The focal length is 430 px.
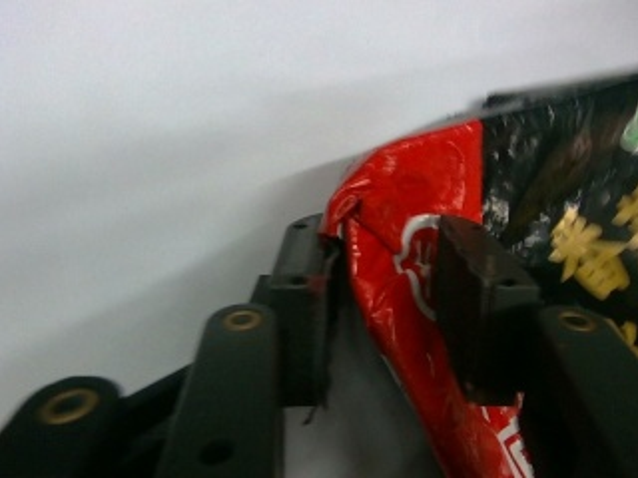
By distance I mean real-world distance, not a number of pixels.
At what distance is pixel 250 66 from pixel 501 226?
8.4 centimetres

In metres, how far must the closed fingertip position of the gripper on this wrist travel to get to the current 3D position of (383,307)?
0.026

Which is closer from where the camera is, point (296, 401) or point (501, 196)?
point (296, 401)

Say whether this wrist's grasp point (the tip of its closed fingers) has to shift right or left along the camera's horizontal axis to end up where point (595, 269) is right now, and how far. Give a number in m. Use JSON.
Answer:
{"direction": "right", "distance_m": 0.047}

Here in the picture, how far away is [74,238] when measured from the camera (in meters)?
0.102

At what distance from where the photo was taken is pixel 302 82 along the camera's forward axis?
129mm

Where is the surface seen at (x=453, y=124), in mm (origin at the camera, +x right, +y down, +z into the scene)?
(30, -26, 95)

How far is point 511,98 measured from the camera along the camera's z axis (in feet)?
0.462

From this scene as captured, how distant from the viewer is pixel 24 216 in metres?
0.101

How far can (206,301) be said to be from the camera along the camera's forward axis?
0.102m

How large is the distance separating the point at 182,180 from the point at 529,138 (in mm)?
85

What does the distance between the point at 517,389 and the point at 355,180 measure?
5.0 centimetres

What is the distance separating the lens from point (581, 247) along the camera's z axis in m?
0.096

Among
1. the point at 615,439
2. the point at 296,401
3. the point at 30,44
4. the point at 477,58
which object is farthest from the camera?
the point at 477,58

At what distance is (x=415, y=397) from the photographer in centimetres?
8.4

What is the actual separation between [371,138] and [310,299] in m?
0.069

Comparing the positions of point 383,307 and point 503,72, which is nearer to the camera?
point 383,307

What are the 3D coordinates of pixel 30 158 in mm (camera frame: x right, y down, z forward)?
(-69, -19, 107)

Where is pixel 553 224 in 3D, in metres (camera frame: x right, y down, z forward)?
(0.055, -0.003, 0.097)

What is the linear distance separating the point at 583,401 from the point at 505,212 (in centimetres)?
5.4

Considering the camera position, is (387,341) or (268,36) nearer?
(387,341)

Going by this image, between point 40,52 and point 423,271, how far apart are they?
0.374ft

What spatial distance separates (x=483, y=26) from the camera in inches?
6.03

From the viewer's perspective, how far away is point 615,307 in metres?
0.093

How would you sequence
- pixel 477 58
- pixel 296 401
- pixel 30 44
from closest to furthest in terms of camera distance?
pixel 296 401 < pixel 30 44 < pixel 477 58

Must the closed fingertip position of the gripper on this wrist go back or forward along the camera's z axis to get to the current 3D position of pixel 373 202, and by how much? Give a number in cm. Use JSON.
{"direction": "back", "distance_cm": 2.1}

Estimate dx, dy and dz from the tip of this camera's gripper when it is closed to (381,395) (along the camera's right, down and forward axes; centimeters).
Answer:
(0.0, 3.4, 0.0)
